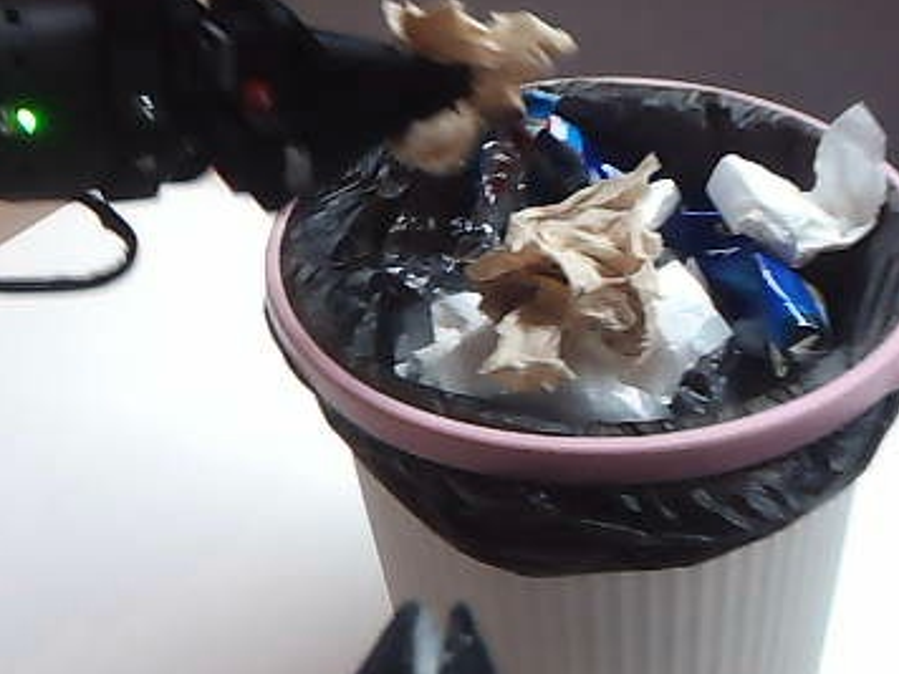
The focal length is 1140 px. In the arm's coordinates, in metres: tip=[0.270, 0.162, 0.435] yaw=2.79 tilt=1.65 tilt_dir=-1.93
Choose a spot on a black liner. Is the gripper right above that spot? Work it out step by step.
Black liner: at (359, 271)
Where the gripper would land: below the image
Error right in the image ≈ -0.085 m
Error up in the image ≈ 0.319 m
Image right, in the arm's axes = (cos(yaw), sin(yaw)) = (cos(2.79), sin(2.79)) = (-0.939, 0.344)
Image up, in the arm's axes = (-sin(yaw), cos(yaw)) = (-0.344, -0.939)
Move = error right · image right + error up · image up = -0.085 · (-0.939, 0.344) + 0.319 · (-0.344, -0.939) = (-0.030, -0.329) m
Target = tip + move = (0.270, 0.162) + (-0.030, -0.329) = (0.240, -0.167) m
Length of the move = √((-0.030)² + (-0.329)²) = 0.330 m
Lined up (within 0.02 m)? 0.330 ≥ 0.02, so no
